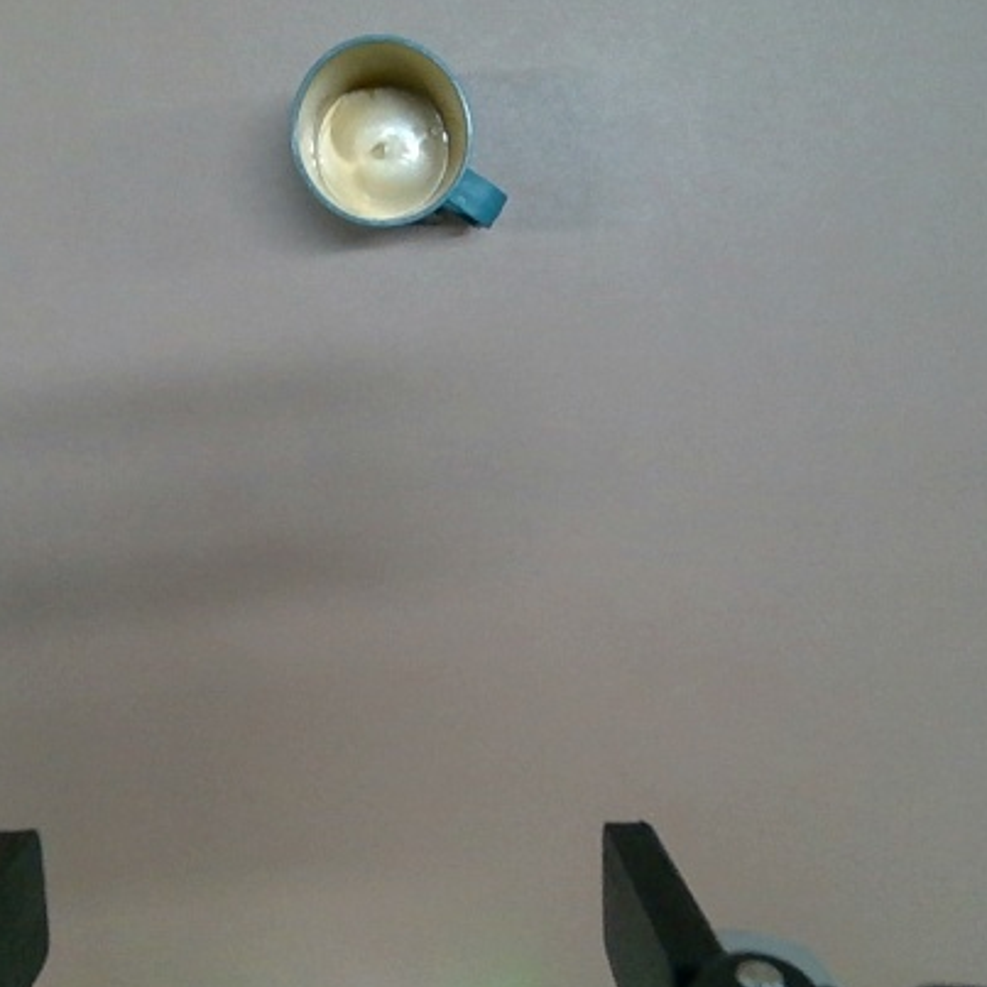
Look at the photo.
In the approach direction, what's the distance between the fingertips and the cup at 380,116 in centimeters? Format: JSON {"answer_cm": 37.3}
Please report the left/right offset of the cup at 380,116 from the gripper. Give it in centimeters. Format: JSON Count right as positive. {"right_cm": 0.9}
